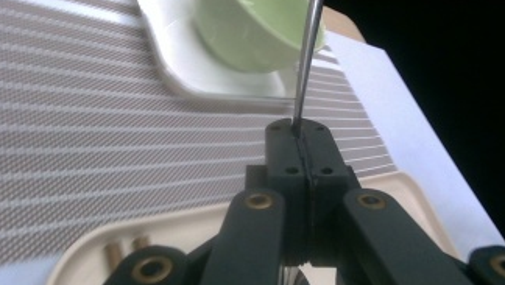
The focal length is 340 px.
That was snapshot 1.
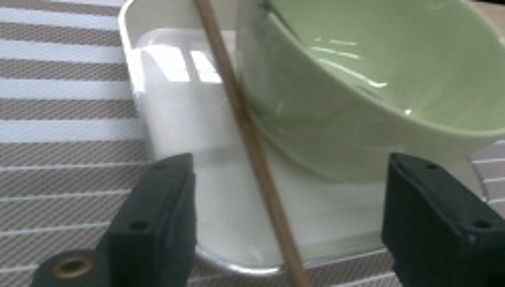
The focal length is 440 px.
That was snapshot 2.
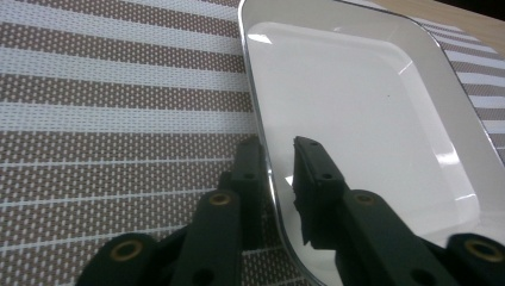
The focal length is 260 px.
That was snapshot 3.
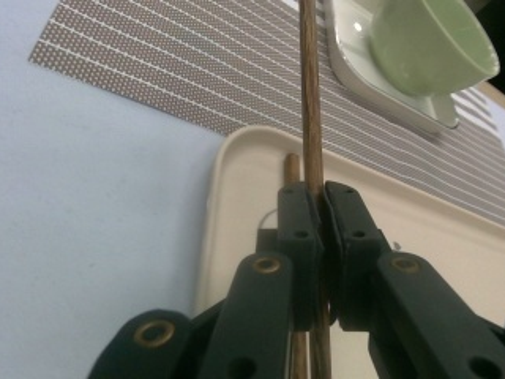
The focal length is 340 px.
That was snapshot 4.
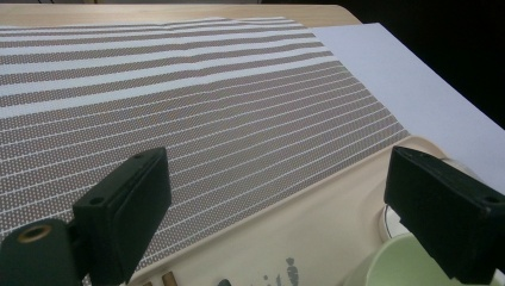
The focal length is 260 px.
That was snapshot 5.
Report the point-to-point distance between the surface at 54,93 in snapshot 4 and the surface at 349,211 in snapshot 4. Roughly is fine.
It's about 13 cm.
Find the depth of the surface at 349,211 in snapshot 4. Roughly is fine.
Roughly 9 cm from the viewpoint.
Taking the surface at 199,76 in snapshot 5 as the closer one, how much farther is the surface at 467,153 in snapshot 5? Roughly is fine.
7 cm behind.
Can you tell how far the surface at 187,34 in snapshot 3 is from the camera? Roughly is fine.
13 cm.
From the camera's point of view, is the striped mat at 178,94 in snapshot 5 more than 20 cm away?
yes
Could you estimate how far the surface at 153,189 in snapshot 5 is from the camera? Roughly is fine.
Roughly 8 cm from the viewpoint.
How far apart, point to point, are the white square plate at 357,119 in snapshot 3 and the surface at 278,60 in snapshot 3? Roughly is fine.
About 6 cm.
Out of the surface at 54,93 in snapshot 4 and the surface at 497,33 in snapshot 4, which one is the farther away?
The farther one is the surface at 497,33 in snapshot 4.
